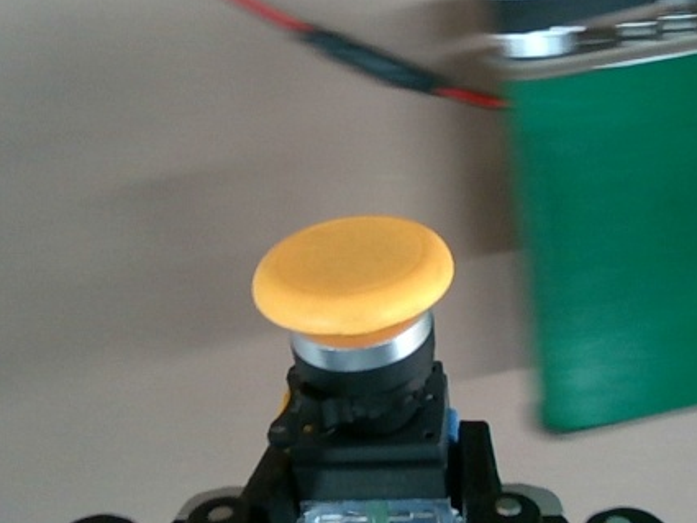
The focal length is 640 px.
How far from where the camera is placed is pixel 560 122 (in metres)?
0.195

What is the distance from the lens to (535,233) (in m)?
0.215

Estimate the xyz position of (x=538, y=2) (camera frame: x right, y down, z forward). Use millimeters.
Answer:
(57, -78, 180)

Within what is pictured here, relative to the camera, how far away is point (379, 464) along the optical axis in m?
0.136

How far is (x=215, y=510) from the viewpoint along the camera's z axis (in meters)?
0.123

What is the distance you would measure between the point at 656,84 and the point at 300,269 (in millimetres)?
136

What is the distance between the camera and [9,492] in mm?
349

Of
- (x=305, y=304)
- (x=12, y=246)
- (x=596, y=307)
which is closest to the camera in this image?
(x=305, y=304)

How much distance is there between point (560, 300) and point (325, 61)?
0.425ft

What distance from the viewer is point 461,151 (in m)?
0.271

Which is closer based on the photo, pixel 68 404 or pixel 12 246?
pixel 12 246

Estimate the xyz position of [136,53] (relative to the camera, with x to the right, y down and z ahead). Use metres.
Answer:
(-0.080, -0.079, 0.246)

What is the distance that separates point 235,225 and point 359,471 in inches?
6.53

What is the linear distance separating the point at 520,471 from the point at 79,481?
0.779ft

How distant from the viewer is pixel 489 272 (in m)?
0.302

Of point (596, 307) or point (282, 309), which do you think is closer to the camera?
point (282, 309)

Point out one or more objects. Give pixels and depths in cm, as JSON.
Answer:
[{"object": "yellow-orange-capped button", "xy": [355, 282], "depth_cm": 12.4}]

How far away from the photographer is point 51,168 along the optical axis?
267 millimetres
